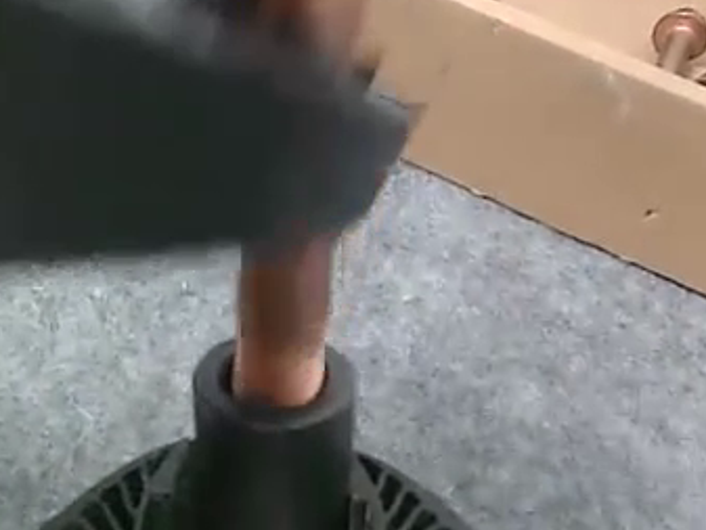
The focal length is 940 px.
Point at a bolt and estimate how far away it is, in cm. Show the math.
Pixel: (681, 32)
Edge pixels: (658, 54), (703, 18)
Size in pixels = sqrt((703 - 658)^2 + (54 - 18)^2) = 58 px
Physical size: about 2.1 cm
Distance from the camera = focal length * physical size / size in pixels = 940 * 2.1 / 58 = 34.0 cm
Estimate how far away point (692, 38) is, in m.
0.349
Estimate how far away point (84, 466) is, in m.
0.243
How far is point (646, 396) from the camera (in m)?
0.277
